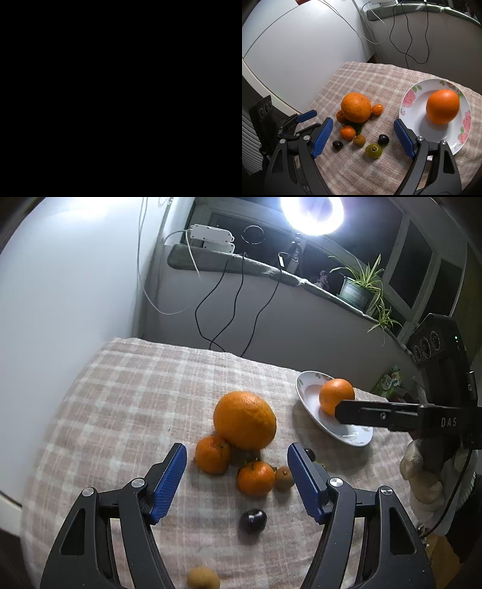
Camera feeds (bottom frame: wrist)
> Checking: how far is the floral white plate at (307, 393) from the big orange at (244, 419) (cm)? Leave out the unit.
19.1
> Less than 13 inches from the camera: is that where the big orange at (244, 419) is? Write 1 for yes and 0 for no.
1
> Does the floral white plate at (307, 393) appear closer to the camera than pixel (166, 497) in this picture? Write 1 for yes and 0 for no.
0
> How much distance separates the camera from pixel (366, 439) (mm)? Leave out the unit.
253
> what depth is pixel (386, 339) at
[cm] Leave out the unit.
65.5
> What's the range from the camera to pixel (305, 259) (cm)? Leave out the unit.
100.3
